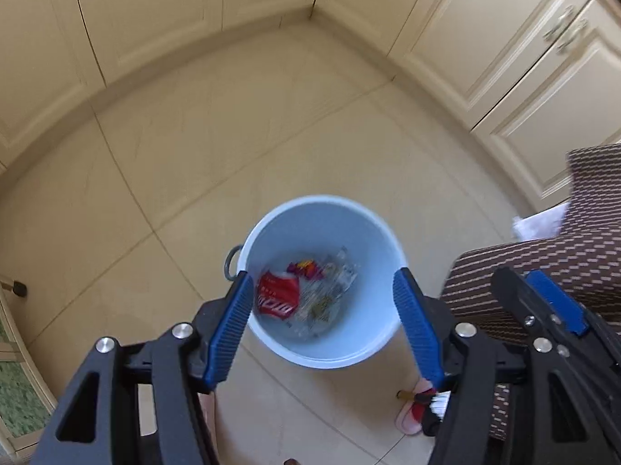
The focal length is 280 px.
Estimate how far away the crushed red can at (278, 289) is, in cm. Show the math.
Real size ≈ 9.0 cm
Opposite edges: (274, 317), (281, 274)
Size in pixels = √((281 - 274)² + (317 - 274)²) = 44 px
Distance from the camera = focal length · real size / size in pixels = 280 · 9.0 / 44 = 57.3 cm
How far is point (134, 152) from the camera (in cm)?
62.7
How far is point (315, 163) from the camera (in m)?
0.74
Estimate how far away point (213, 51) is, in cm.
83.7
